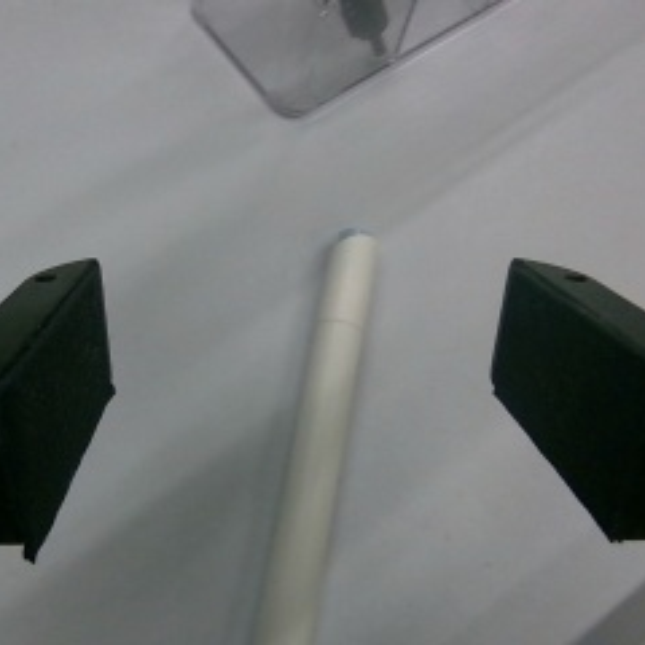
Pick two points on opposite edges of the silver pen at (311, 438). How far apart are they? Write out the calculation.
Real size ≈ 1.3 cm
Endpoints: (294, 435), (344, 445)
Size in pixels = √((344 - 294)² + (445 - 435)²) = 51 px
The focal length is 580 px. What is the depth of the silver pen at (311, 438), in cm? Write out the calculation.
Distance from the camera = focal length · real size / size in pixels = 580 · 1.3 / 51 = 14.8 cm
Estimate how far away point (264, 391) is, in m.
0.153
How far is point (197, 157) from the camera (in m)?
0.178
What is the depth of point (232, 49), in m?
0.185
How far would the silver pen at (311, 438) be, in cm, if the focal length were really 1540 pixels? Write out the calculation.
Distance from the camera = focal length · real size / size in pixels = 1540 · 1.3 / 51 = 39.3 cm
